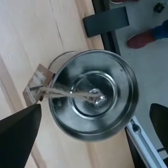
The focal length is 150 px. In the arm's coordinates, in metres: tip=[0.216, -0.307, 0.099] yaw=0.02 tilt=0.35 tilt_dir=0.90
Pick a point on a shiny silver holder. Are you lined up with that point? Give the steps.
Shiny silver holder: at (94, 95)
Going straight down, the gripper lands at: (91, 107)
Offset right in the picture ≈ 0.001 m
Offset up in the picture ≈ 0.010 m
Picture right, in the arm's axes = (cos(yaw), sin(yaw)) = (cos(0.02), sin(0.02)) = (1.000, 0.020)
Picture up, in the arm's axes = (-sin(yaw), cos(yaw)) = (-0.020, 1.000)
Move = offset right · picture right + offset up · picture up = 0.001 · (1.000, 0.020) + 0.010 · (-0.020, 1.000) = (0.001, 0.010) m
Target = tip + move = (0.216, -0.307) + (0.001, 0.010) = (0.217, -0.297) m
Distance to move = √(0.001² + 0.010²) = 0.010 m
Lined up (within 0.02 m)? 0.010 < 0.02, so yes
